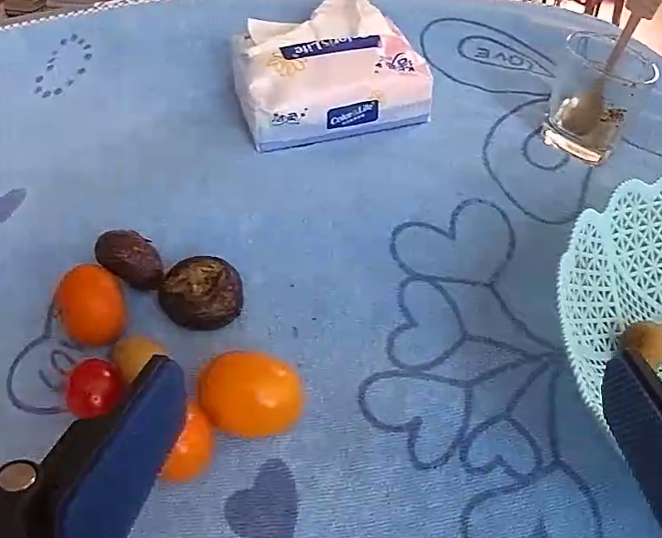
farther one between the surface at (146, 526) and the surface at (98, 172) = surface at (98, 172)
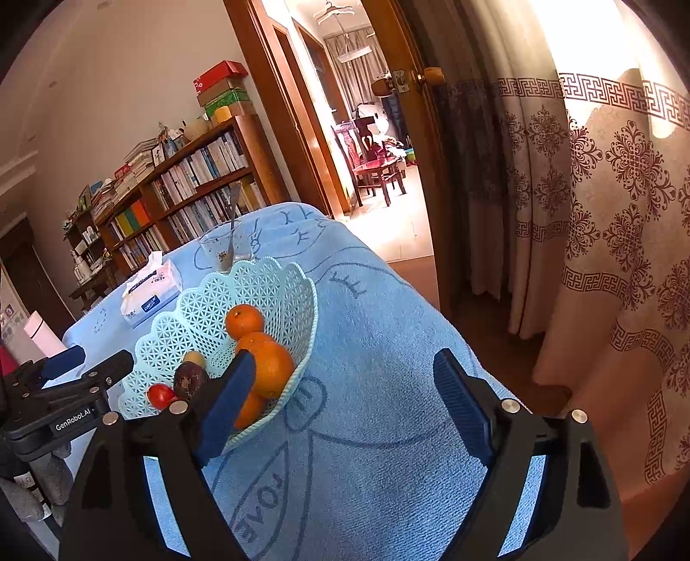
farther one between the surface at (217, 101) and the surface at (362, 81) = surface at (362, 81)
